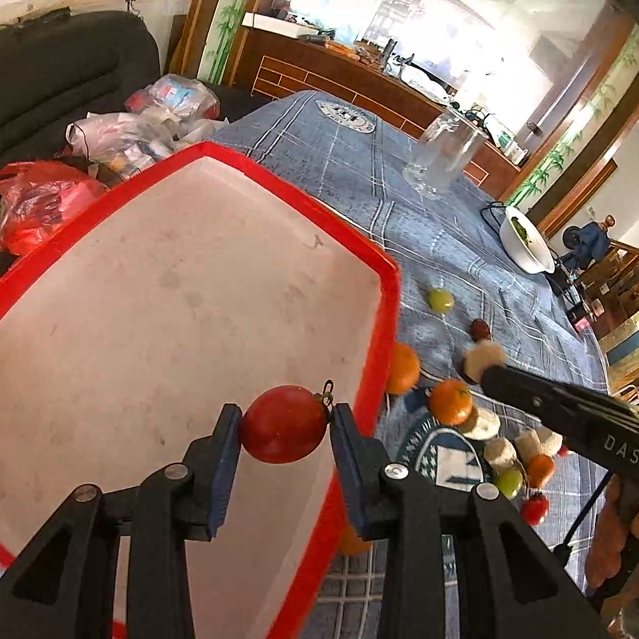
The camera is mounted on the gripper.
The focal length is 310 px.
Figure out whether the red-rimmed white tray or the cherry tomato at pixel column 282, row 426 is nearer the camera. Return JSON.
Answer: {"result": "cherry tomato"}
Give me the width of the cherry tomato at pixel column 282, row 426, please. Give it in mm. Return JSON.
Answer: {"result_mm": 32}
